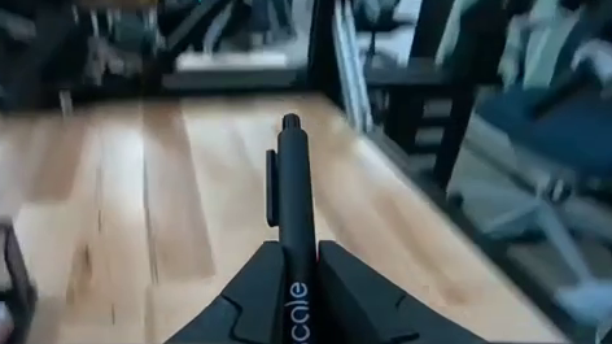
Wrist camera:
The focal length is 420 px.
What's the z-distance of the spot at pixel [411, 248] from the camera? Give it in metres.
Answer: 0.306 m.
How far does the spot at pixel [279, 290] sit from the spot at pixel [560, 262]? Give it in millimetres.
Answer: 1903 mm.
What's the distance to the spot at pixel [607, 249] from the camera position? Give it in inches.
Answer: 69.5 in.
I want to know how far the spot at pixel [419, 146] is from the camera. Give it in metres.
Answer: 0.654 m.
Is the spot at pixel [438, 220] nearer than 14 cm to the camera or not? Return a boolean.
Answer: False
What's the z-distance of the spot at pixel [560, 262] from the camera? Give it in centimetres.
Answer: 168.0 cm.
